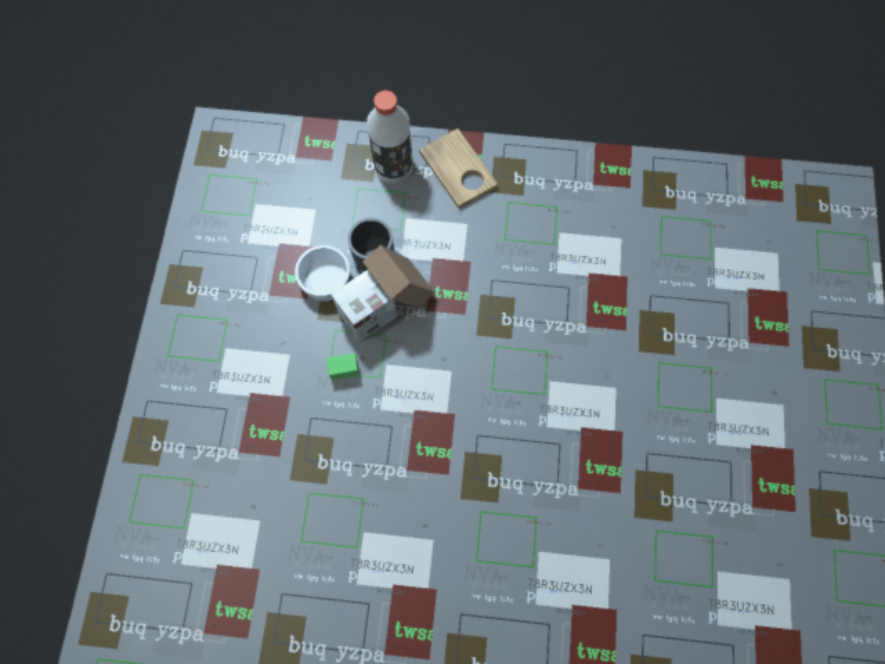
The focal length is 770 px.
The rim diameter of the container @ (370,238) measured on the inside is 5.6 cm.
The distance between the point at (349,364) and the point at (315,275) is 15.6 cm.
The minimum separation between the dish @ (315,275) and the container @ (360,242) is 1.0 cm.
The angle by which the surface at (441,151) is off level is 0 deg.
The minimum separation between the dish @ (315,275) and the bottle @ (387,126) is 14.3 cm.
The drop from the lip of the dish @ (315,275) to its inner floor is 3.1 cm.
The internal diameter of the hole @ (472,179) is 3.5 cm.
